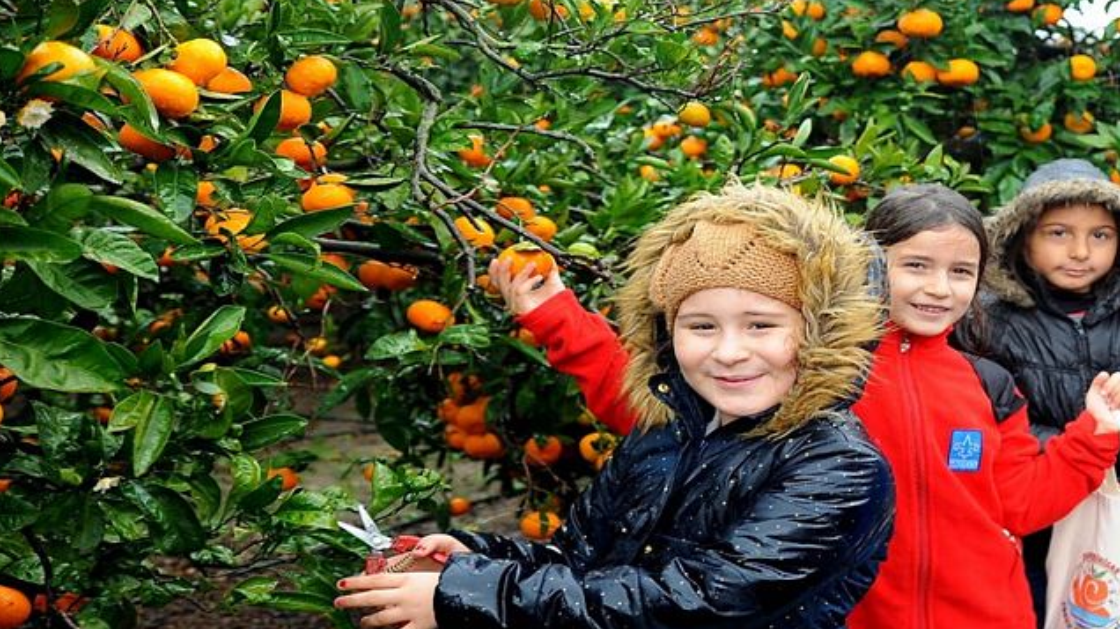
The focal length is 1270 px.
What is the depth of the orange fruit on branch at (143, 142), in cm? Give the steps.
Edges: (118, 130), (173, 157)
Physical size ≈ 7.5 cm
Size in pixels = sqrt((173 - 118)^2 + (157 - 130)^2) = 61 px
Distance = focal length * physical size / size in pixels = 1270 * 7.5 / 61 = 156.1 cm
